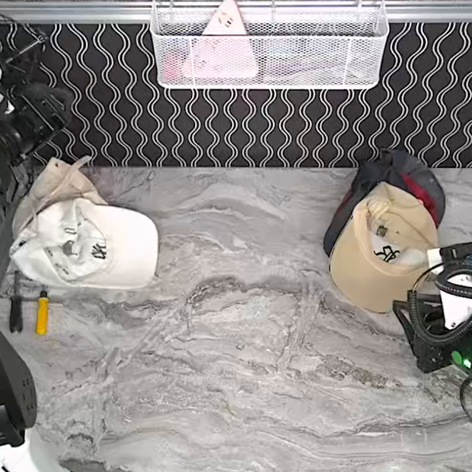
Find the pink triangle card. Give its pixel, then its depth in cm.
(209, 58), 89.3 cm
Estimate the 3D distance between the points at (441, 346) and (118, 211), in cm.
67.4
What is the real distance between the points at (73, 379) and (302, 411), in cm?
39.6
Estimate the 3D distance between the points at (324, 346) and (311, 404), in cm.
10.7
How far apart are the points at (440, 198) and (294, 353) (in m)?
0.469
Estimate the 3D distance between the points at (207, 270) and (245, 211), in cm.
17.0
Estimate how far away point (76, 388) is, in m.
0.912
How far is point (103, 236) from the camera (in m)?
1.059
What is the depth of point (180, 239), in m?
1.106
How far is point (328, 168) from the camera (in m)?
1.267
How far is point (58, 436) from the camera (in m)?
0.859
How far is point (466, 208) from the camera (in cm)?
116.5
